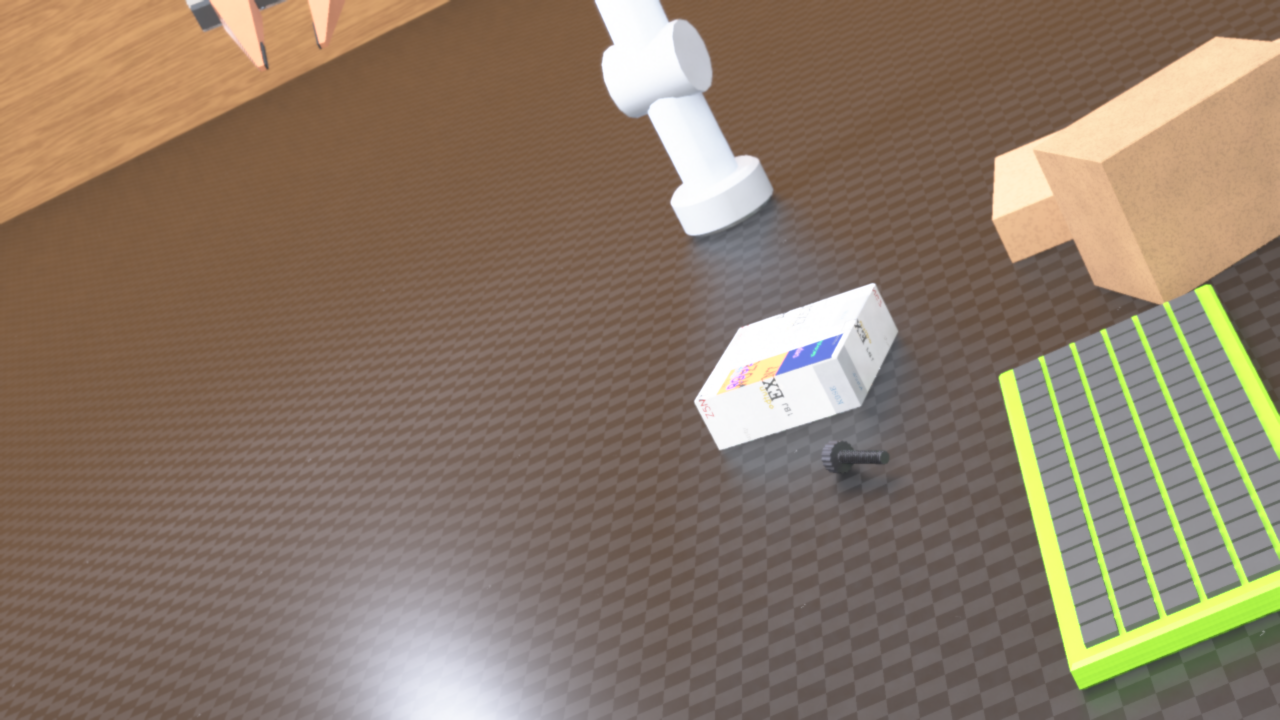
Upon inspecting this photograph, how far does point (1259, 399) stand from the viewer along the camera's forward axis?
1.21m

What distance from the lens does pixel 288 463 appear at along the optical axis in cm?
197.4

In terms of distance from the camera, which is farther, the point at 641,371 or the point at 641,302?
the point at 641,302

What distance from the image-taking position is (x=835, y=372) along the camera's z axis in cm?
148.4

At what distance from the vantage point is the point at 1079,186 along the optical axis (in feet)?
4.66

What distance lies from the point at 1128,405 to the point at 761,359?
0.32m

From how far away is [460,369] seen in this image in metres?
1.98

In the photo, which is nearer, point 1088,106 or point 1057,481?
point 1057,481

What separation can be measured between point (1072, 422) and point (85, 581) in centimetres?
96.2

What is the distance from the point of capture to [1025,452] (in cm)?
128.2

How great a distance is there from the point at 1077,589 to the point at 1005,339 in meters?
0.38

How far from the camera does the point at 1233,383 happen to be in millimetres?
1229

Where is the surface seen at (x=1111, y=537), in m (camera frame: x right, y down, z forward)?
(0.223, 0.084, 1.143)

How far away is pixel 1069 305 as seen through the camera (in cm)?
147.7

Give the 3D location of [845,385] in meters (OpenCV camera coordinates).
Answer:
(0.126, 0.016, 1.486)

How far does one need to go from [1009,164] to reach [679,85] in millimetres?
366

